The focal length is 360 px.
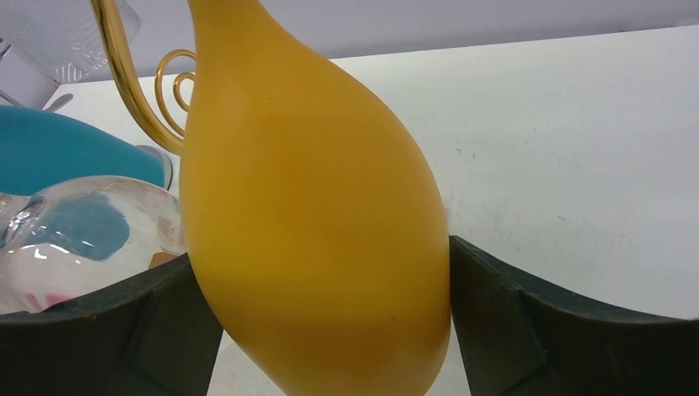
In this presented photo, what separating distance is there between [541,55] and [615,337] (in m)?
0.452

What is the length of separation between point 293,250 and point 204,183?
2.6cm

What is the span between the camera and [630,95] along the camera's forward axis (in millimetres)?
360

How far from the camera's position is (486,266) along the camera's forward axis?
0.346 feet

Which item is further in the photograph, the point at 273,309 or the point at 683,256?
the point at 683,256

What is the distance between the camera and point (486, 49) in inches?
17.69

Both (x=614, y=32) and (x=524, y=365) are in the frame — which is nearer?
(x=524, y=365)

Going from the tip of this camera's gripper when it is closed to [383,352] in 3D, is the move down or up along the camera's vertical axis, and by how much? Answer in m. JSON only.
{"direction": "down", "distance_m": 0.025}

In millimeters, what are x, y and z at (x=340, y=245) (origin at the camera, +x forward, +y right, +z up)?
(87, -1, -12)

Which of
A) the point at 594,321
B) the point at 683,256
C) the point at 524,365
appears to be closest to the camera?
the point at 594,321

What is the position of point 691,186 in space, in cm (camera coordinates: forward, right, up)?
(30.1, 29.4, 1.0)

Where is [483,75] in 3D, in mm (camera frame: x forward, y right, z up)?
(431, 165, 147)

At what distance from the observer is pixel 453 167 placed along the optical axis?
379mm

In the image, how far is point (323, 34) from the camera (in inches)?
20.25

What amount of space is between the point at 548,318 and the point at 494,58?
1.439 ft

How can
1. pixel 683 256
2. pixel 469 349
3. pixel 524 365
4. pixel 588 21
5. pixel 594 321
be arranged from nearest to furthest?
pixel 594 321, pixel 524 365, pixel 469 349, pixel 683 256, pixel 588 21

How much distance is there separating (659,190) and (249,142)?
37.1 centimetres

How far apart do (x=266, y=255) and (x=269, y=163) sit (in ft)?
0.073

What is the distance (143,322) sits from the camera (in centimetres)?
7.8

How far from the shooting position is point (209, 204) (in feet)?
0.281

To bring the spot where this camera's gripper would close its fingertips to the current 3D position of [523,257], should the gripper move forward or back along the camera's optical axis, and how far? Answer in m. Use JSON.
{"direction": "forward", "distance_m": 0.163}

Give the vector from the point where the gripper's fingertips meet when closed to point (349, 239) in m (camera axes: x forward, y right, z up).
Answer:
(-0.062, 0.004, 0.008)

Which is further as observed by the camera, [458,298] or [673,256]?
[673,256]

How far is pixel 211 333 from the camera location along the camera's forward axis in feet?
0.384

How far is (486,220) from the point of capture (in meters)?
0.339

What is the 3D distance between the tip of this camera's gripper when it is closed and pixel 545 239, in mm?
244

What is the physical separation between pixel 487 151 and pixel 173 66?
0.560 m
